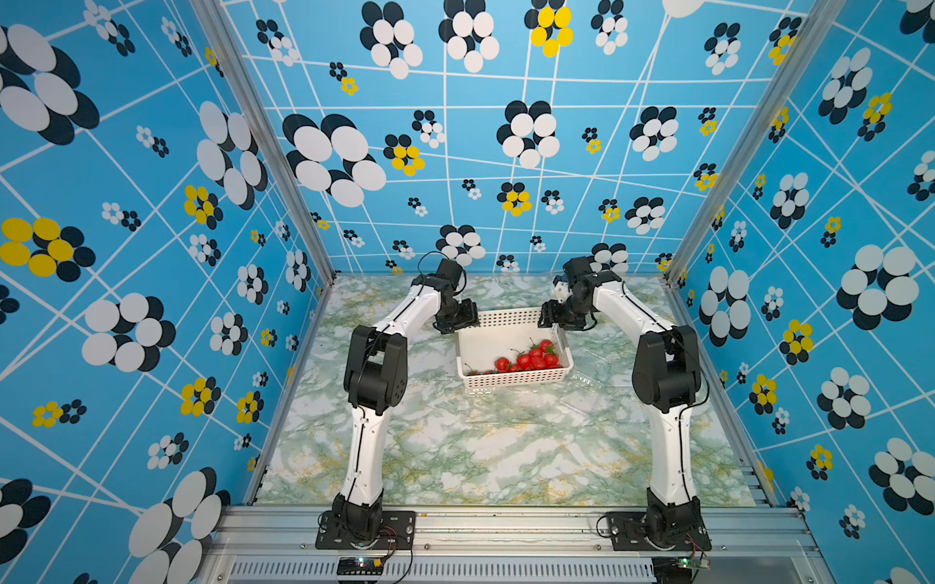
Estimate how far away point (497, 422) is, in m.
0.901
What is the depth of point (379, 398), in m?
0.593
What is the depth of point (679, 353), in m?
0.628
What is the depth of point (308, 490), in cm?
80.7
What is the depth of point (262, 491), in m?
0.807
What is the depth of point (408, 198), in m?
1.053
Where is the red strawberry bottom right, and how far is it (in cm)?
(551, 361), 98.5 cm
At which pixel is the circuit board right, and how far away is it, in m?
(668, 569), 0.715 m
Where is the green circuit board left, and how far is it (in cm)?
(361, 565), 73.6 cm
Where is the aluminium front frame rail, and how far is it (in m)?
(249, 544), 0.739 m
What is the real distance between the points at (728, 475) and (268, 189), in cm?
131.9
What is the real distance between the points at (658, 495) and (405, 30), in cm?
104.4
